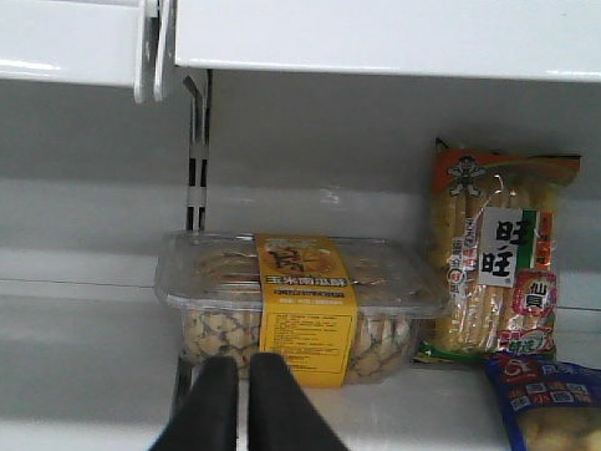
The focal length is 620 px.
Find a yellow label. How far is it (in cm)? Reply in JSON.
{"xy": [302, 304], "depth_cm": 47.0}
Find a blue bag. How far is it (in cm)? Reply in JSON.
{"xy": [569, 446], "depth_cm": 41.2}
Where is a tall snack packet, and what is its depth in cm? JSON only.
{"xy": [494, 262], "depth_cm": 55.4}
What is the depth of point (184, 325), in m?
0.502
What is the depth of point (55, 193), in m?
0.614
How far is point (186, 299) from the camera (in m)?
0.477
